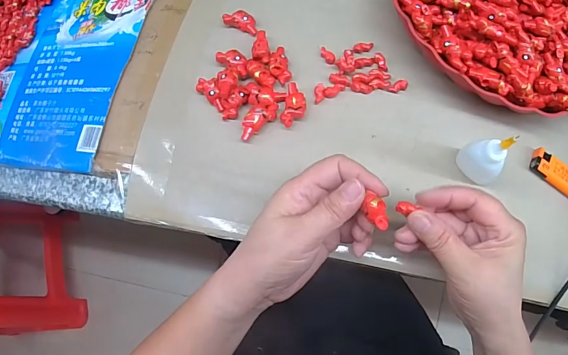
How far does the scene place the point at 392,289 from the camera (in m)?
0.462

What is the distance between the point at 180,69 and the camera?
357 millimetres

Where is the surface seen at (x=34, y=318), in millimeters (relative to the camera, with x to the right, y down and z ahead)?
(-704, 323, 897)

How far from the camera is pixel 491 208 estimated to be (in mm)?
234

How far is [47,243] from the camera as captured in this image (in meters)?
0.992

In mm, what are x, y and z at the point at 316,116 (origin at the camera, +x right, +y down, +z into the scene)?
(26, -52, 334)

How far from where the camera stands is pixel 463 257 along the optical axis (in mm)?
235

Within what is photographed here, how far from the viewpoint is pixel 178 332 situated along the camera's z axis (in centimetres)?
27.3

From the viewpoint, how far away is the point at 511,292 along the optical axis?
0.737 ft

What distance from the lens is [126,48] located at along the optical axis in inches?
14.50

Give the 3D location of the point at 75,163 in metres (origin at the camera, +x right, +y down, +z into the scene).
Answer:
(-0.197, -0.025, 0.343)

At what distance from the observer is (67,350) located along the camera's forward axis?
1.172 metres
